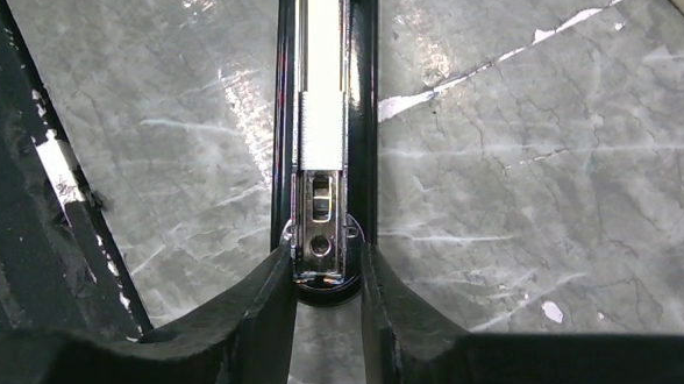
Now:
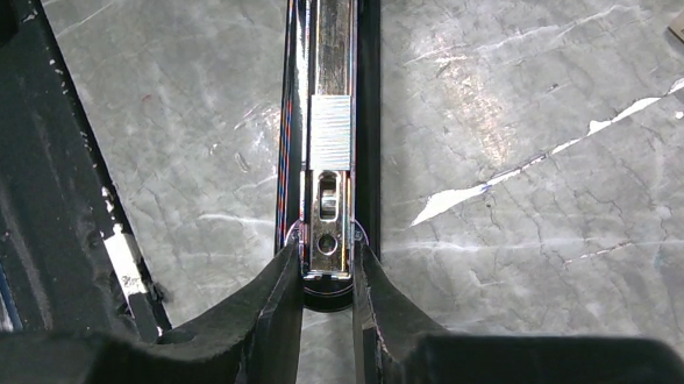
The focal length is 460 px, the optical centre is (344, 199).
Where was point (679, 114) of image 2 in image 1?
[618, 26]
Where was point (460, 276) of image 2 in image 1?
[404, 181]
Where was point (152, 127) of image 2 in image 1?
[87, 26]
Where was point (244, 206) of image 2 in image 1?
[188, 111]
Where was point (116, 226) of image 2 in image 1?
[49, 131]
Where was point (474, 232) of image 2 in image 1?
[419, 138]
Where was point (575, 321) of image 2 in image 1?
[510, 224]
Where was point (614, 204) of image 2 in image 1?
[553, 112]
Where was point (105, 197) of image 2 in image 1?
[35, 100]
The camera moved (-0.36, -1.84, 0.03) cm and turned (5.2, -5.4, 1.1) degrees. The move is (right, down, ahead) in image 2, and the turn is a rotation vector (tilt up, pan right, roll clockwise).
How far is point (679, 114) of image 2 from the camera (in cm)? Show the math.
Same point in image 1: (618, 26)
Lens distortion: small
Corrected for the turn = (618, 26) rotated by (-5.2, 5.4, -1.1) degrees = (667, 57)
Parallax in y = 57 − 114 = -57 px
Pixels from centre = 57 − 199 = -142 px
Depth = (focal length × move down − pixels from centre × move ahead) ÷ parallax = (460 × (-1.84) − (-142) × 0.03) ÷ (-57) = (-846.4 − (-4.26)) ÷ (-57) = -842.14 ÷ (-57) = 14.8 cm
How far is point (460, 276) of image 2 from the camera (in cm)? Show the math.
Same point in image 1: (404, 181)
Lens distortion: small
Corrected for the turn = (404, 181) rotated by (-5.2, 5.4, -1.1) degrees = (449, 221)
Parallax in y = 221 − 276 = -55 px
Pixels from centre = 221 − 199 = 22 px
Depth = (focal length × move down − pixels from centre × move ahead) ÷ parallax = (460 × (-1.84) − 22 × 0.03) ÷ (-55) = (-846.4 − 0.66) ÷ (-55) = -847.06 ÷ (-55) = 15.4 cm
